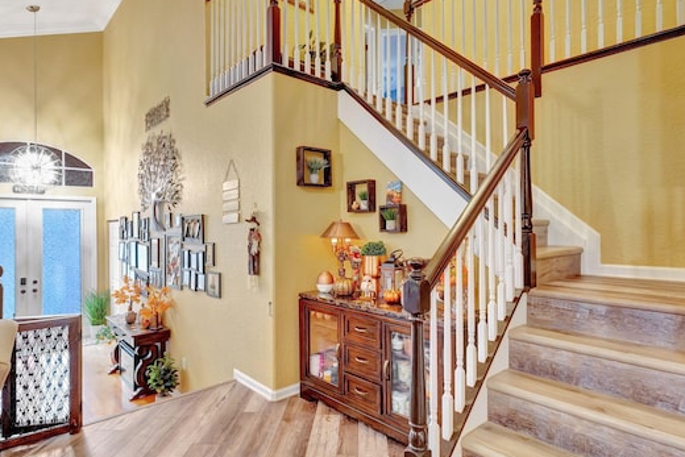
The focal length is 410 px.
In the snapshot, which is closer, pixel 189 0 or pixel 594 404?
pixel 594 404

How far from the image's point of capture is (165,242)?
505cm

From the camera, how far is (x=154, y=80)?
5.38 metres

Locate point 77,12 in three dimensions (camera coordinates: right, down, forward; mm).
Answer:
(-4293, -3500, 6595)

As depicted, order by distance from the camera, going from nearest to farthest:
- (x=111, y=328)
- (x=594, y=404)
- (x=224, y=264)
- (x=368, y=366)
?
(x=594, y=404), (x=368, y=366), (x=224, y=264), (x=111, y=328)

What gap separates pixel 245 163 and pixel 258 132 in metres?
0.33

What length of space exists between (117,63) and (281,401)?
617 centimetres

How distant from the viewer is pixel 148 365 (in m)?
4.73

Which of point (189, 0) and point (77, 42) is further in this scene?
point (77, 42)

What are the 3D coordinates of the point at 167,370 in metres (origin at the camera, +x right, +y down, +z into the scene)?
(-1.96, 1.60, 4.65)

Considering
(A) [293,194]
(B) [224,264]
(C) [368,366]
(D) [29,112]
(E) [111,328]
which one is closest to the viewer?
(C) [368,366]

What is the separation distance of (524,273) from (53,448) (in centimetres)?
301

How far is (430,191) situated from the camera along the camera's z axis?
2.75 metres

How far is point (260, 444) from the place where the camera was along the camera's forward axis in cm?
258

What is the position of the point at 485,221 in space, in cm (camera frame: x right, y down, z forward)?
(87, -4, 247)

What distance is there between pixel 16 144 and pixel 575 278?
7.72 m

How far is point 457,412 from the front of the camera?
1.85 meters

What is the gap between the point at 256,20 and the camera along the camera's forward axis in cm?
350

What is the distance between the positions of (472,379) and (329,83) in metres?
2.63

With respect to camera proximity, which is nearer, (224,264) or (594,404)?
(594,404)

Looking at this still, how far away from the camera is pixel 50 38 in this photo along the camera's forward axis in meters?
6.71

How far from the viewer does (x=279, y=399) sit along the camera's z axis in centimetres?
322

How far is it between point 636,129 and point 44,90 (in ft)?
26.2
